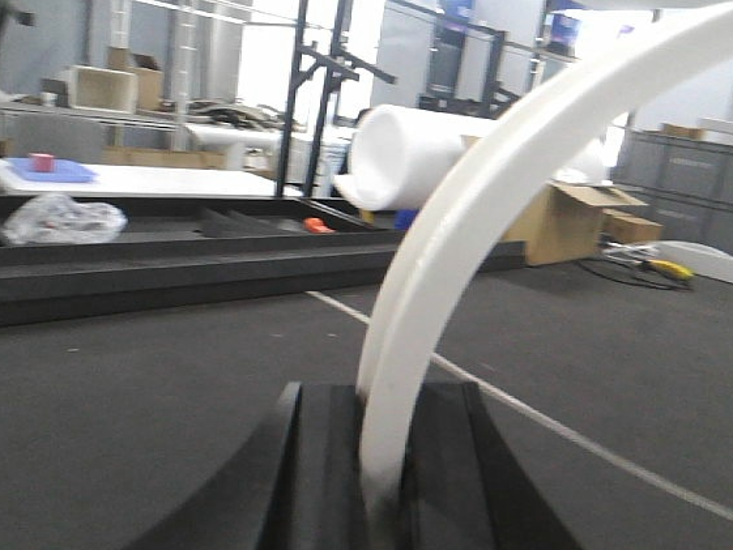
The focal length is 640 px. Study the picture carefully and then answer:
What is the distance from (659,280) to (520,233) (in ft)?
1.83

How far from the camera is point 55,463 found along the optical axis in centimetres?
68.7

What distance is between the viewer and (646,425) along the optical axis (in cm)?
99.2

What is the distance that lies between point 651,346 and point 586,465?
0.59m

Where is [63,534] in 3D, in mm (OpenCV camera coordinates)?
(-268, 230, 590)

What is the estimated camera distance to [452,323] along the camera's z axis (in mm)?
1295

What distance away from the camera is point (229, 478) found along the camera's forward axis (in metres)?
0.09

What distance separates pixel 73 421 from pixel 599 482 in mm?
634

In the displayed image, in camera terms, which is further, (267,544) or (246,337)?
(246,337)

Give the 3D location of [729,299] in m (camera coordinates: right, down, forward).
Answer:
(1.041, 0.070, 1.870)

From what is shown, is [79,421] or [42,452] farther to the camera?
[79,421]

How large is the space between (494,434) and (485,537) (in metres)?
0.03

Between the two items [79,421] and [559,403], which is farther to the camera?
[559,403]

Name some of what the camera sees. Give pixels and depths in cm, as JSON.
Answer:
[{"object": "black ledge", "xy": [163, 258], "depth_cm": 104.1}, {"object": "PVC pipe", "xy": [489, 197], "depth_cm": 9.5}]

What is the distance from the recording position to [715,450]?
37.26 inches

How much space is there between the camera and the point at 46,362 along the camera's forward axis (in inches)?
35.02

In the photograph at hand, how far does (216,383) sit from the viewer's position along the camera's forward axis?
2.968ft

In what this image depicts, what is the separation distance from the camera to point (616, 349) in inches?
51.05
